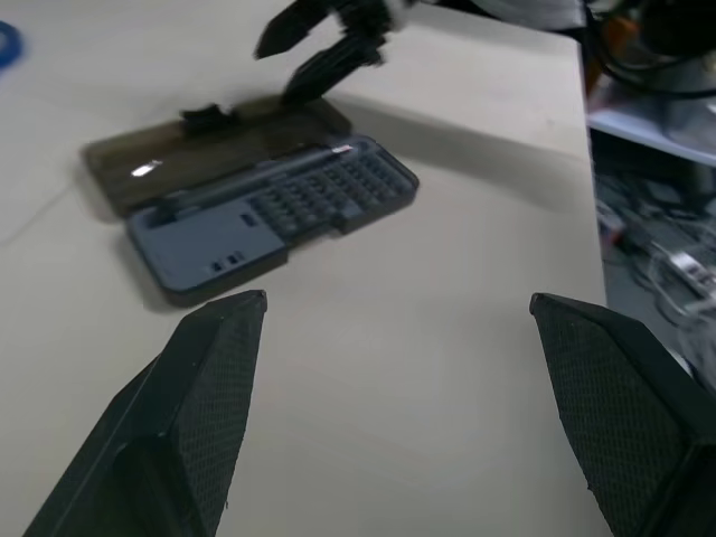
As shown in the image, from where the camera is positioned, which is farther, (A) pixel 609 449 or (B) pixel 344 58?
(B) pixel 344 58

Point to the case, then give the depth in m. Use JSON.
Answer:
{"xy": [280, 213], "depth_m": 0.300}

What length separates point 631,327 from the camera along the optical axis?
0.244 feet

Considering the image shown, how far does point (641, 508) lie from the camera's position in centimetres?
6.4

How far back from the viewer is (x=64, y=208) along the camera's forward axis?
0.31 metres

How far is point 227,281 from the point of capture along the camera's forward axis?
0.27 meters

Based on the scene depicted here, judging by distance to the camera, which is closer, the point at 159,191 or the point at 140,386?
the point at 140,386

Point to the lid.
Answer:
(214,151)

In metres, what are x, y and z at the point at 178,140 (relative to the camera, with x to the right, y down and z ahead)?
(-0.142, -0.103, 0.345)

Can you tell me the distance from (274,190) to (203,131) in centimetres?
9.4

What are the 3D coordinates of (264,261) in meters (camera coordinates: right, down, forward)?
(-0.059, -0.006, 0.280)

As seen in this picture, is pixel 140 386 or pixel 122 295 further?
pixel 122 295

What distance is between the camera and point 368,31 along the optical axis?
1.084 ft

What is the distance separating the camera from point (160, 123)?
14.72 inches

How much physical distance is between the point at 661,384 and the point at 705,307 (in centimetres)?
111.8

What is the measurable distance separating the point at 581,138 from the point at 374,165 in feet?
0.78

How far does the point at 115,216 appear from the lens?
309mm

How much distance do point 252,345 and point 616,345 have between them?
0.222ft

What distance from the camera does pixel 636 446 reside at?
66 millimetres
